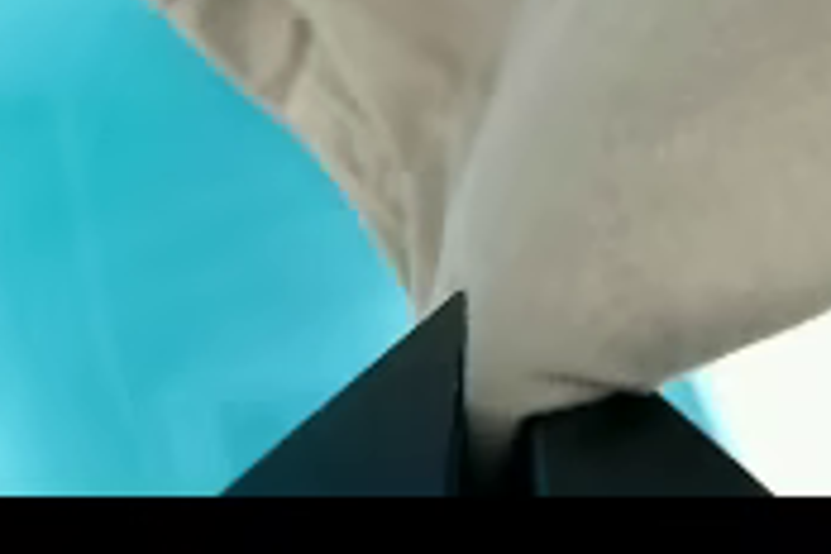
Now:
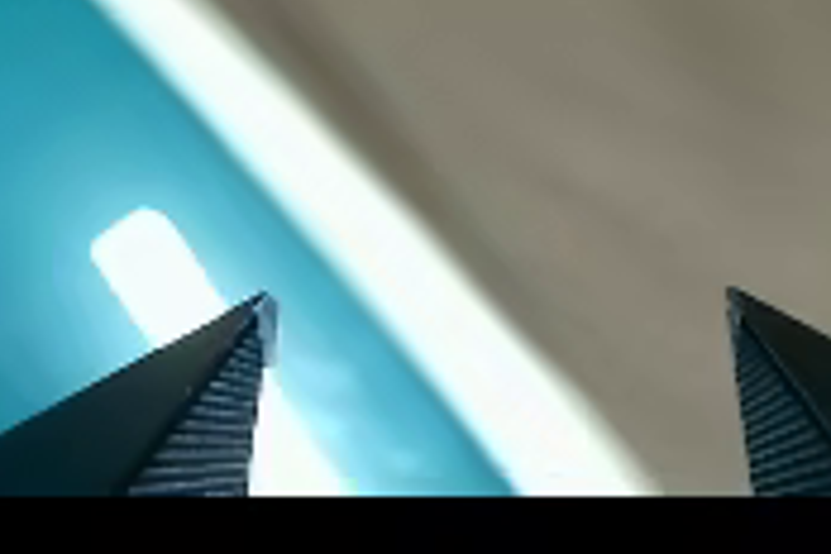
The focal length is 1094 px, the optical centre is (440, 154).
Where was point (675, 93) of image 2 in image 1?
out of view
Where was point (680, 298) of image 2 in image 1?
out of view
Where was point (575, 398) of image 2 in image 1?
out of view
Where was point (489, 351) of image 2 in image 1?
out of view
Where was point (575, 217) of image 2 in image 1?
out of view
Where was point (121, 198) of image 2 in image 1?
out of view
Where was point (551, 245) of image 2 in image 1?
out of view
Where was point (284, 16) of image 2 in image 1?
out of view
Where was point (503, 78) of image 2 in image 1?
out of view
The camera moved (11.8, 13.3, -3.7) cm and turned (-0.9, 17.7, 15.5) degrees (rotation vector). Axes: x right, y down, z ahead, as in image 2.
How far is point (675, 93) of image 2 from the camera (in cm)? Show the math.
In image 1: out of view, so can't triangulate
Estimated depth ≈ 35.3 cm
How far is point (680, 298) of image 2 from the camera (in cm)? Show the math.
In image 1: out of view, so can't triangulate
Estimated depth ≈ 35.5 cm
